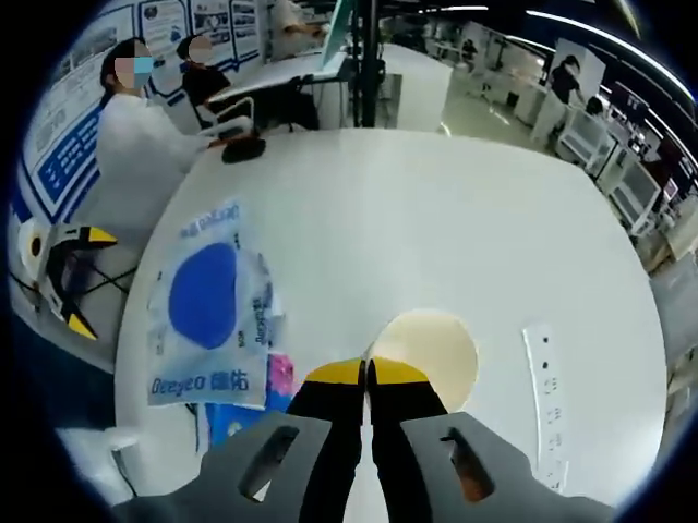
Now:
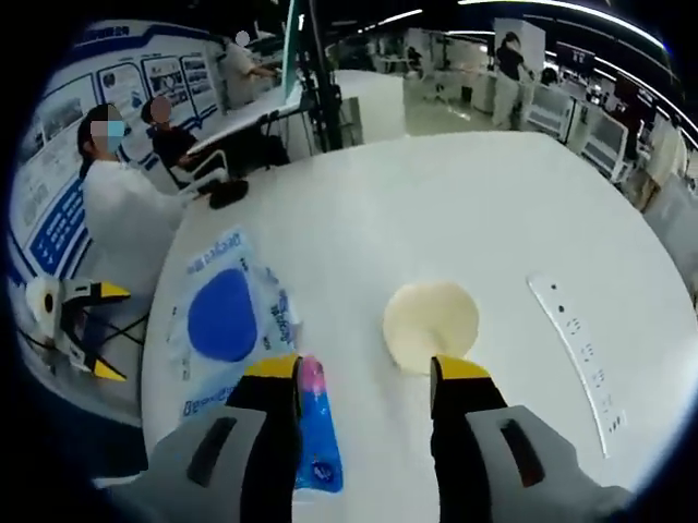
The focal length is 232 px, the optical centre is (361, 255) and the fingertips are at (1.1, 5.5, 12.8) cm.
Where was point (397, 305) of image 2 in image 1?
[393, 333]
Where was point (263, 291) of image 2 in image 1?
[250, 278]
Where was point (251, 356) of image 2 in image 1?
[224, 349]
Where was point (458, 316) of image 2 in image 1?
[456, 359]
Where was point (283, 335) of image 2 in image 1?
[258, 334]
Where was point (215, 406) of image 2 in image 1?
[181, 394]
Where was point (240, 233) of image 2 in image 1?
[240, 206]
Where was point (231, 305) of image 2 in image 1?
[215, 284]
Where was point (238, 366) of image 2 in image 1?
[210, 356]
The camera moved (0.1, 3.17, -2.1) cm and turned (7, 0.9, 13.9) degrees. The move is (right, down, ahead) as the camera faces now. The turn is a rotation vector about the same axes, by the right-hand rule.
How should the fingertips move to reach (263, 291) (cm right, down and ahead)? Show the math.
In image 1: (250, 278)
Lens distortion: small
With the camera's turn undone = (250, 278) rotated by (-7, -0.9, -13.9) degrees = (255, 335)
Disparity in y = 335 - 291 = 44 px
Pixels from centre = 335 - 255 = 80 px
Depth = (focal length * move down - pixels from centre * move ahead) / disparity = (232 * 3.17 - 80 * (-2.1)) / 44 = (735.44 - (-168)) / 44 = 903.44 / 44 = 20.5 cm
Right of the camera ~ -9.4 cm
Down from the camera ~ 3.5 cm
From the fingertips = (right, down, depth) - fingertips = (-9.4, 3.5, 20.5) - (1.1, 5.5, 12.8) = (-10.5, -2.0, 7.7) cm
Would the fingertips close on that exact spot? no
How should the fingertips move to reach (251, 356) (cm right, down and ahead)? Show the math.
In image 1: (224, 349)
Lens distortion: too large to triangulate
Depth ~ 14.7 cm
Right of the camera ~ -8.3 cm
Down from the camera ~ 7.6 cm
From the fingertips = (right, down, depth) - fingertips = (-8.3, 7.6, 14.7) - (1.1, 5.5, 12.8) = (-9.4, 2.1, 1.9) cm
Would the fingertips close on that exact spot? no
